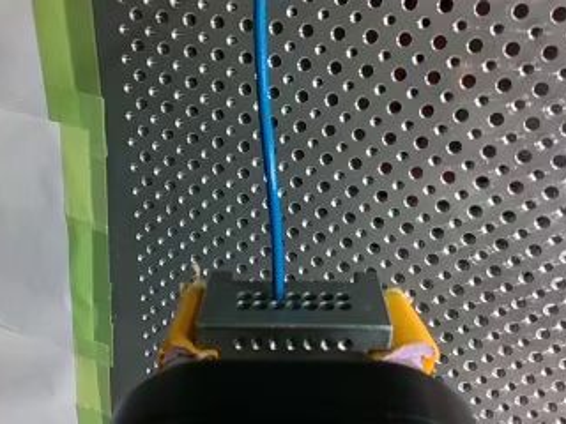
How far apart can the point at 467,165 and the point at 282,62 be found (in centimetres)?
13.5

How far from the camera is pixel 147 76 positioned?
0.381 metres

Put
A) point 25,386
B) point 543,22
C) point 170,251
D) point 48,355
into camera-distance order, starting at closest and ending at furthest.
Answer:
1. point 543,22
2. point 170,251
3. point 48,355
4. point 25,386

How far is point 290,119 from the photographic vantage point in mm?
360

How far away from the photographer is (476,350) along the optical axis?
382 millimetres

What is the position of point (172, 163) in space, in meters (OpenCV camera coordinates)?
(-0.084, -0.037, 0.406)

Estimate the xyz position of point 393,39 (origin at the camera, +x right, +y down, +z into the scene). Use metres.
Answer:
(0.066, -0.103, 0.321)

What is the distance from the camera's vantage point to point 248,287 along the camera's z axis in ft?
0.400

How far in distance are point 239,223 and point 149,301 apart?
4.85 inches

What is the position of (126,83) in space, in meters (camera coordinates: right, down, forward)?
(-0.113, -0.092, 0.389)

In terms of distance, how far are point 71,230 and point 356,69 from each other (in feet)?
0.921

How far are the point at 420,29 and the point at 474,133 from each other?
0.233 feet

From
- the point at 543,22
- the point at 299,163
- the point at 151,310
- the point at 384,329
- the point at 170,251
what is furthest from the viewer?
the point at 151,310

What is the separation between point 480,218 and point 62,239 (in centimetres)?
34.5

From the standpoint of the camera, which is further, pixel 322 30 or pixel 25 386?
pixel 25 386

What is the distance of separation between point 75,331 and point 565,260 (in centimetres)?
42.4

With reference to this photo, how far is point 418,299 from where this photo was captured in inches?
15.01

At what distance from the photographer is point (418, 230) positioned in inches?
14.22

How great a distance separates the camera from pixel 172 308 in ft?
1.504

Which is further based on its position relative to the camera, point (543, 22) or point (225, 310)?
point (543, 22)

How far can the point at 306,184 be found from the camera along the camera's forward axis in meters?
0.374

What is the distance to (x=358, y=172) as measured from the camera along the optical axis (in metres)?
0.359

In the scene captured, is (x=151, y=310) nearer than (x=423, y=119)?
No
